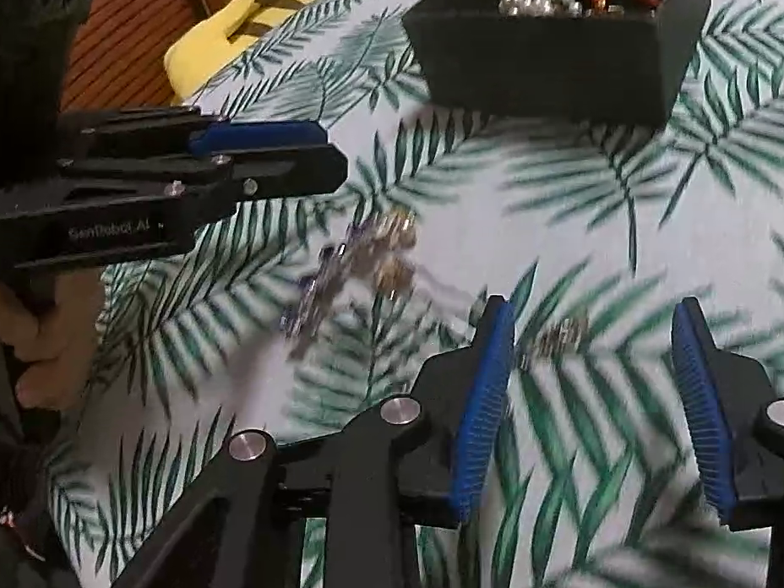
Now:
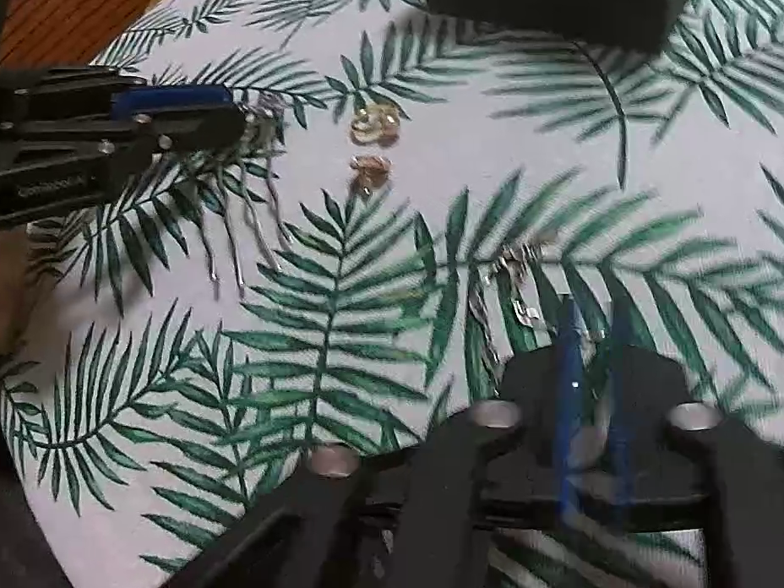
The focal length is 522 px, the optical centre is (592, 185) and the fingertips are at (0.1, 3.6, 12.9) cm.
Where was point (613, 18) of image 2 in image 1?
[612, 98]
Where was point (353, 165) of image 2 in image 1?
[375, 272]
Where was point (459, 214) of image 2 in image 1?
[479, 314]
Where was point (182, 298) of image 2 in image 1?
[226, 405]
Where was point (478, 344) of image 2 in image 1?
[510, 451]
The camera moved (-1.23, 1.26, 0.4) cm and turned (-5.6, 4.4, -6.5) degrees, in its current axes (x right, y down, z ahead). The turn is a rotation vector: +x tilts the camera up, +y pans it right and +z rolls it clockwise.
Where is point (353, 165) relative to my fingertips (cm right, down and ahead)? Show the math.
In image 1: (375, 272)
Lens distortion: noticeable, but triangulation still works here
Without the rotation = (375, 272) rotated by (5.6, -4.4, 6.5) degrees = (323, 195)
Parallax in x = 323 - 353 = -30 px
Pixels from centre = 323 - 592 = -269 px
Depth = (focal length * move right - pixels from centre * move ahead) / parallax = (522 * (-1.23) - (-269) * 0.4) / (-30) = (-642.06 - (-107.6)) / (-30) = -534.46 / (-30) = 17.8 cm
Right of the camera ≈ -8.8 cm
Down from the camera ≈ -0.7 cm
From the fingertips = (right, down, depth) - fingertips = (-8.8, -0.7, 17.8) - (0.1, 3.6, 12.9) = (-8.9, -4.3, 4.9) cm
Would closing now pinch that exact spot? no
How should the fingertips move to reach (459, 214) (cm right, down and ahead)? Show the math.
In image 1: (479, 314)
Lens distortion: too large to triangulate
Estimated depth ≈ 17.0 cm
Right of the camera = (x - centre x) * depth / focal length = (459 - 592) * 17.0 / 522 = -4.3 cm
Down from the camera = (y - centre y) * depth / focal length = (214 - 185) * 17.0 / 522 = 0.9 cm
From the fingertips = (right, down, depth) - fingertips = (-4.3, 0.9, 17.0) - (0.1, 3.6, 12.9) = (-4.4, -2.7, 4.1) cm
Would closing now pinch that exact spot? no
